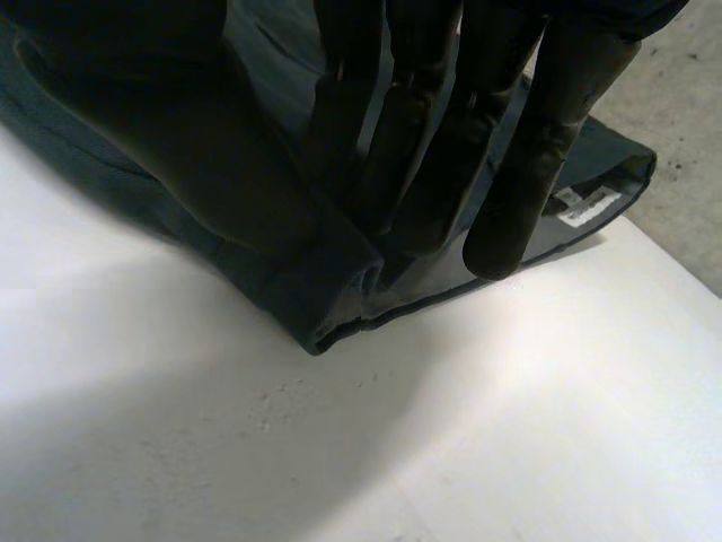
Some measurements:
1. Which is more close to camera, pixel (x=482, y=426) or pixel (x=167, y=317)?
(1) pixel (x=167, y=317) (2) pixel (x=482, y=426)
1
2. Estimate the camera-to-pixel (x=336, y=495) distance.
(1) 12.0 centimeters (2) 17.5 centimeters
2
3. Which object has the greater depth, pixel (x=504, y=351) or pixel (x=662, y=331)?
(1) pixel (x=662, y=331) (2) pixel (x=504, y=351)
1
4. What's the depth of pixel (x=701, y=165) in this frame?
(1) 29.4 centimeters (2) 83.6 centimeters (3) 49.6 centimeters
3
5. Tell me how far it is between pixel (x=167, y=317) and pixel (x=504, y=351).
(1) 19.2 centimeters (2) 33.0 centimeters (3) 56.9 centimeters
1
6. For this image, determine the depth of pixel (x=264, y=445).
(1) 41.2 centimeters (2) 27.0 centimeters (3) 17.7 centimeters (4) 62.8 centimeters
3
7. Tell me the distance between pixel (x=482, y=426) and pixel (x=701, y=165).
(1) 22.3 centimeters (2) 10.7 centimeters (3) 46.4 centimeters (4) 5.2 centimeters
3
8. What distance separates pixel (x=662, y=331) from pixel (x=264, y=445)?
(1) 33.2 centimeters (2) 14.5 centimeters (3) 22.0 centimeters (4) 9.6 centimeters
1
